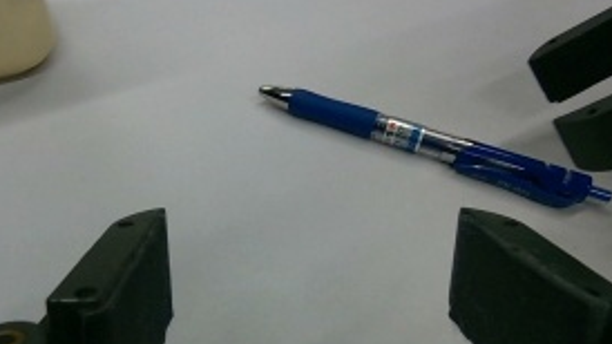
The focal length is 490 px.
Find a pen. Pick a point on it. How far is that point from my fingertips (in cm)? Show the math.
Where the fingertips would meet: at (312, 240), depth ~ 11.4 cm
Pen: at (425, 144), depth ~ 20.4 cm
Ahead = object depth - fingertip depth = 20.4 - 11.4 = 9.0 cm
Right of the fingertips ~ 5.5 cm
Down from the fingertips ~ -3.5 cm
Distance = sqrt(ahead**2 + right**2 + down**2) = sqrt(9.0**2 + 5.5**2 + (-3.5)**2) = 11.1 cm
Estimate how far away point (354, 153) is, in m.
0.211
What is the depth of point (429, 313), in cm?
16.2
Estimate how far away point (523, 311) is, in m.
0.078
